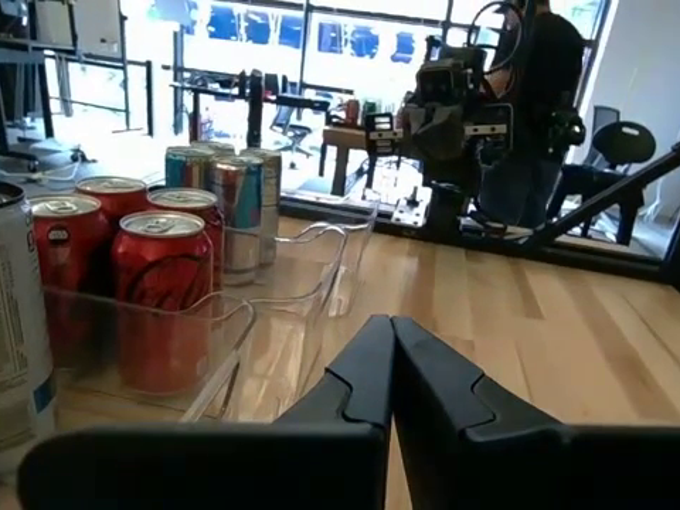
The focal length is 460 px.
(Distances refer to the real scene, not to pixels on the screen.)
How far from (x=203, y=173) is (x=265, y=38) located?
325.0 cm

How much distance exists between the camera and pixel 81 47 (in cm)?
354.1

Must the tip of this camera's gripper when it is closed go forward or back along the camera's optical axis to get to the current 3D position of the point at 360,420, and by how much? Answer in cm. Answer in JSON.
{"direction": "back", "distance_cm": 5.0}

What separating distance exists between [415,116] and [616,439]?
53.3 cm

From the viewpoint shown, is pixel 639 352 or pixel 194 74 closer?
pixel 639 352

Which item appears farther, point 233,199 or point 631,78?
point 631,78

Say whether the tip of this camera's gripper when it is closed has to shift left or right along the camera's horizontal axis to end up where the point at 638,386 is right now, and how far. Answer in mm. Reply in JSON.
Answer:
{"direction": "right", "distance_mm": 239}

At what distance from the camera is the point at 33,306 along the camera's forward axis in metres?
0.240

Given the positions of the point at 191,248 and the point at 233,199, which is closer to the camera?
the point at 191,248

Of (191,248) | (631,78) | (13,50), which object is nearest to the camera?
(191,248)

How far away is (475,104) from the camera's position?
534mm

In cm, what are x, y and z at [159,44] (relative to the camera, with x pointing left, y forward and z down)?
(137.0, 349.7, -159.6)

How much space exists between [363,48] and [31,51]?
2.407 m

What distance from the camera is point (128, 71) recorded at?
3.576m

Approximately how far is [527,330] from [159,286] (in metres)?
0.336

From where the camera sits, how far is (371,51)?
3.151 meters

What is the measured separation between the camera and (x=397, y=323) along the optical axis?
0.099 metres

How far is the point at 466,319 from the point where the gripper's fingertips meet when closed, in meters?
0.360

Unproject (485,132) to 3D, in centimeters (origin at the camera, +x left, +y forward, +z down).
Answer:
(-16.9, 53.1, -14.3)

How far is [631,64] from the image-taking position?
2880mm

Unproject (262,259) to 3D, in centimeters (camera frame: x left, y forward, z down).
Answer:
(8.6, 51.5, 0.6)

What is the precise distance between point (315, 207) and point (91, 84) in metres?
3.772

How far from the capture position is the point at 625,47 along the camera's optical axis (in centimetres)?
286.4

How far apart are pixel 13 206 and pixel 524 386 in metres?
0.358

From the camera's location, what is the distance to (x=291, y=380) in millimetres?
335

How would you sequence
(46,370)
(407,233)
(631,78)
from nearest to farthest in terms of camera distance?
(46,370) < (407,233) < (631,78)

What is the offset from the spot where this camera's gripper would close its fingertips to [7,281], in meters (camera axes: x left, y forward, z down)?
(0.174, 0.115, -0.007)
